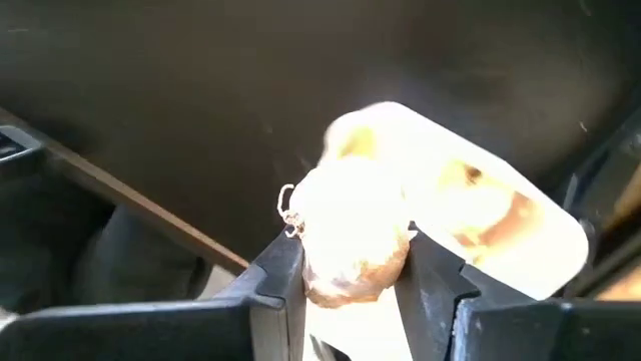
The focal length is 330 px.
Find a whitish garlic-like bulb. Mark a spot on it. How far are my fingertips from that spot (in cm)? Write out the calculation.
Where the fingertips would meet: at (357, 236), depth ≈ 10.9 cm
Whitish garlic-like bulb: at (348, 211), depth ≈ 9.0 cm
Forward = object depth − fingertip depth = 9.0 − 10.9 = -1.9 cm
Right of the fingertips ≈ -0.4 cm
Down from the fingertips ≈ -1.0 cm
Distance = √(forward² + right² + down²) = √((-1.9)² + (-0.4)² + (-1.0)²) = 2.2 cm
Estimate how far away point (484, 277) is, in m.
0.067
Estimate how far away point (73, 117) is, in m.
0.337
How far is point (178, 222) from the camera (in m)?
0.347
